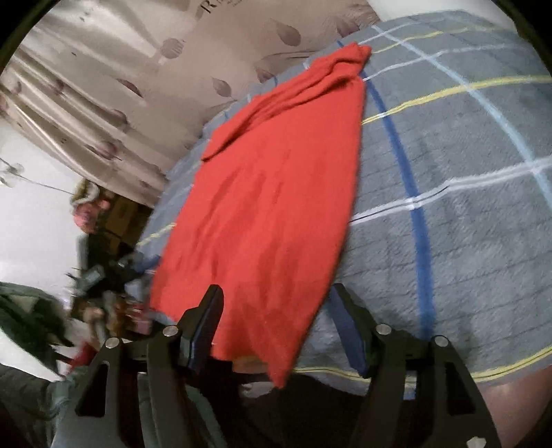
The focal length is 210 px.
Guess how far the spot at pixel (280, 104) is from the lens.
Roughly 30.4 cm
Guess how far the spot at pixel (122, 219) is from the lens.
Roughly 104.5 cm
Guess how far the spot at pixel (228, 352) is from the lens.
Roughly 14.4 cm
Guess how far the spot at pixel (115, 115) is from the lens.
Roughly 58.0 cm
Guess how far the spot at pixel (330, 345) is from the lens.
Roughly 10.3 cm
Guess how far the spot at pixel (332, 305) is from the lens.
Roughly 10.3 cm
